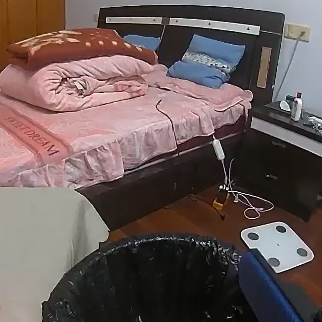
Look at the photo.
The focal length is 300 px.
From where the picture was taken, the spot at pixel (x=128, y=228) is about 1.272 meters away.
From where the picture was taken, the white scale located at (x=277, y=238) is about 1.263 meters away.
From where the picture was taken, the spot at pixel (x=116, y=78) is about 1.452 meters away.
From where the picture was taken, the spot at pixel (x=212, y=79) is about 1.698 meters away.
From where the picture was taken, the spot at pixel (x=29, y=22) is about 2.988 meters away.
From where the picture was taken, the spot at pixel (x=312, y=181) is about 1.337 meters away.
